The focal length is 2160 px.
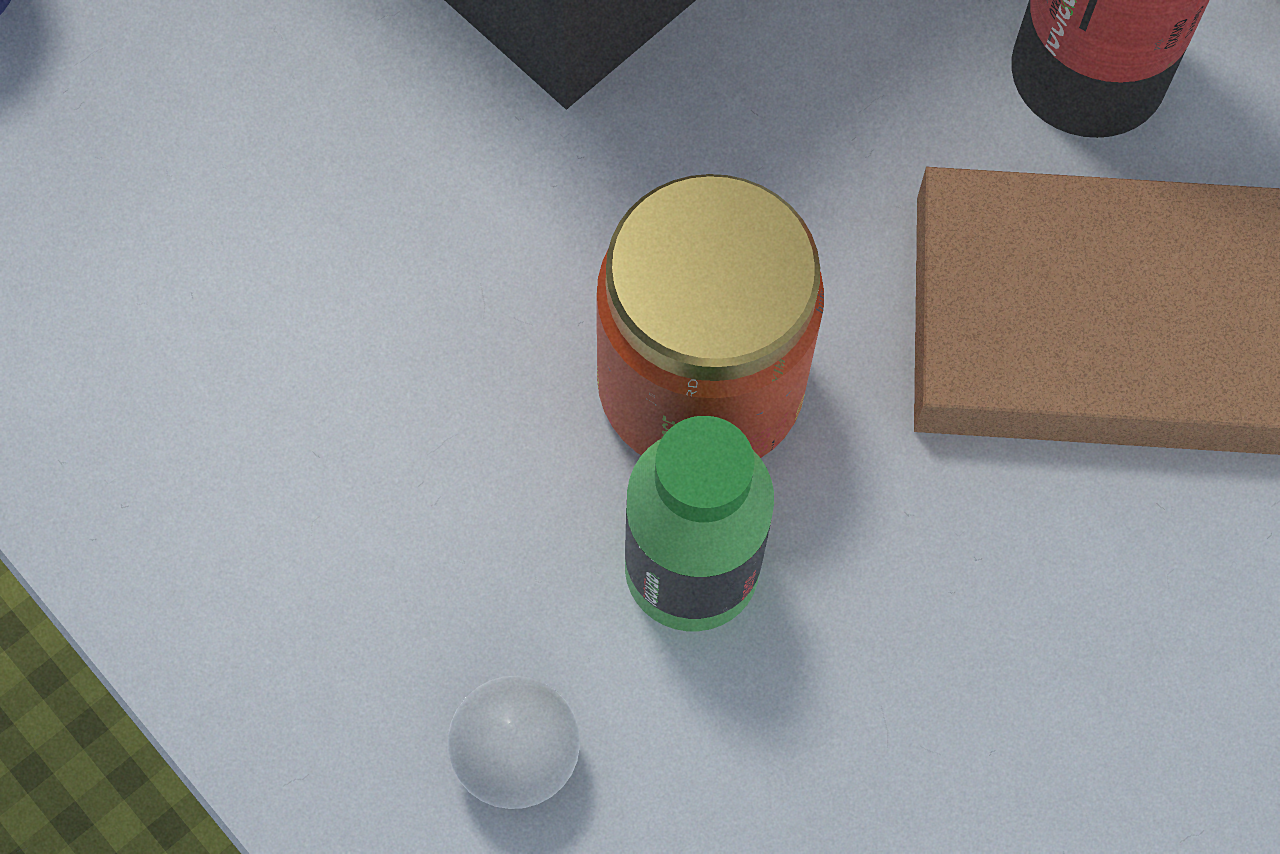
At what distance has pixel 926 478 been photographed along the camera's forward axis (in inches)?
29.94

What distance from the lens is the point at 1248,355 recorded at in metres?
0.752

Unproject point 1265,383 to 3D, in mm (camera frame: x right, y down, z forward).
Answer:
(217, -15, 748)

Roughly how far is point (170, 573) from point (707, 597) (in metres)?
0.188

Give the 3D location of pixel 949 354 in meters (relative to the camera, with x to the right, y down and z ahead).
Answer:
(0.108, -0.025, 0.751)

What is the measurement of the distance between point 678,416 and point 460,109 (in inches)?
6.94

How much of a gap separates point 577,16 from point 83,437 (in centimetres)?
22.9

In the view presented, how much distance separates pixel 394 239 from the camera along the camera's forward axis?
0.792 metres

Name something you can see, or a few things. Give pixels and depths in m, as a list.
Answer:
- jar [707, 311]: 0.679 m
- ball [513, 742]: 0.679 m

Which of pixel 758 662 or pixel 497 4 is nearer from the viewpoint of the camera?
pixel 758 662

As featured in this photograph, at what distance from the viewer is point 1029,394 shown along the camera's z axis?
745mm

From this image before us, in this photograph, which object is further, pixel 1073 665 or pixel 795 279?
pixel 1073 665

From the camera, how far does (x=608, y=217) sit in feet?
2.616

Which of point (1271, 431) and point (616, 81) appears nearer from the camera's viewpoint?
point (1271, 431)

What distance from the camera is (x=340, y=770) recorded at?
0.718 m

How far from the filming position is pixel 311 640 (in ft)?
2.410

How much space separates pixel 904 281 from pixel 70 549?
312 millimetres

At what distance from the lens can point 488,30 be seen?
81.8 centimetres
